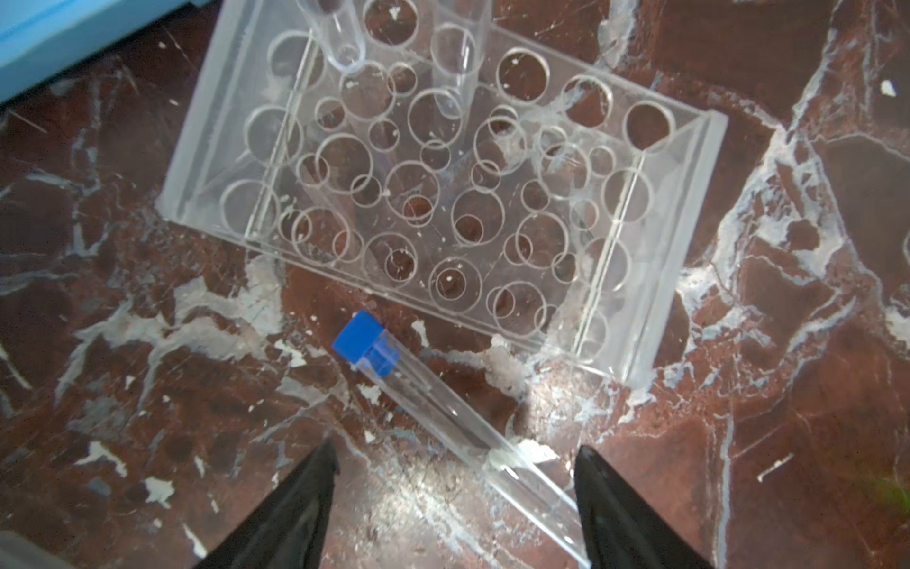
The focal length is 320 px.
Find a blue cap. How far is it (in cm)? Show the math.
Pixel: (355, 344)
Endpoints: (345, 326), (393, 368)
Apparent size = sqrt((393 - 345)^2 + (368 - 326)^2) = 64 px
True size: about 2.0 cm
Distance = focal length * true size / apparent size = 320 * 2.0 / 64 = 10.0 cm
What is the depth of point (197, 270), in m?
0.114
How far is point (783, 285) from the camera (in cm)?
12.8
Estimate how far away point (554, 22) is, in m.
0.120
